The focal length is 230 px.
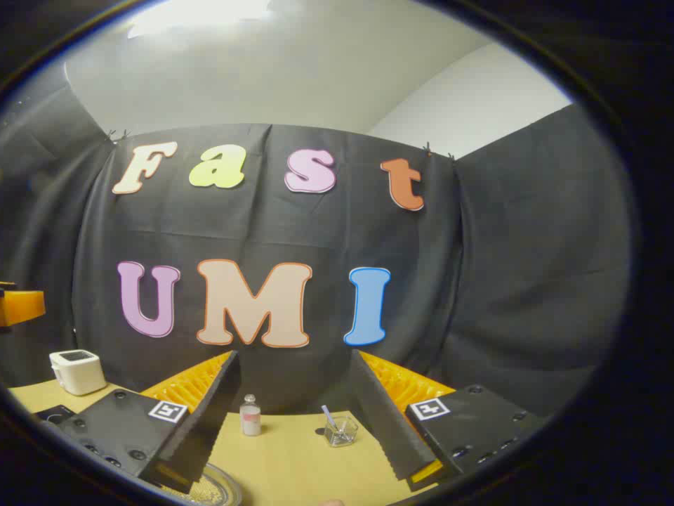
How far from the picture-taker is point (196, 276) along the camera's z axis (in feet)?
2.184

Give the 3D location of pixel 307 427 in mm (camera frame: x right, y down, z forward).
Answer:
(-64, 699, 567)

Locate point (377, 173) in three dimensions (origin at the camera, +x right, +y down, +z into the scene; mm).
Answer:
(194, -405, 956)

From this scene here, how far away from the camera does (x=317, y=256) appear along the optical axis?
2.719 feet

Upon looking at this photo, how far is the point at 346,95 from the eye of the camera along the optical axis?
163.7cm

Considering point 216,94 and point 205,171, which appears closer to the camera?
point 205,171

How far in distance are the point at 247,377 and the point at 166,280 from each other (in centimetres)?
49.9

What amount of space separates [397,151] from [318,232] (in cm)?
64.6

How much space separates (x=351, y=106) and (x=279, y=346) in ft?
7.607

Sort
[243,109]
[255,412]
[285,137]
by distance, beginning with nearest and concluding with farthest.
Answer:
[255,412] → [285,137] → [243,109]

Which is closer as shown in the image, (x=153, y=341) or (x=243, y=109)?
(x=153, y=341)

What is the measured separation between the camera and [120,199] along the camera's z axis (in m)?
0.589

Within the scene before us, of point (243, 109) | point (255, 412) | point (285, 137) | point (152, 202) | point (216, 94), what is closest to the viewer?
point (255, 412)

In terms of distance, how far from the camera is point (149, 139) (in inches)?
27.44

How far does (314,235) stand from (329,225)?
74 mm

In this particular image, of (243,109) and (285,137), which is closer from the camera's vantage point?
(285,137)

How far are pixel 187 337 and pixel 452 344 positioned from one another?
1042 millimetres

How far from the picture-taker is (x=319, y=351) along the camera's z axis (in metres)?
0.765

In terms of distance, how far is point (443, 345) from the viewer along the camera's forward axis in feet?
2.745

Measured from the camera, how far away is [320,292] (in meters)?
0.812

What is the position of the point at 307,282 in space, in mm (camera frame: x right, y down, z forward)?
(-106, 123, 803)

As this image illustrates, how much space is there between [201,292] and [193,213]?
0.336 metres

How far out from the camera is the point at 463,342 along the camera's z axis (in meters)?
0.745
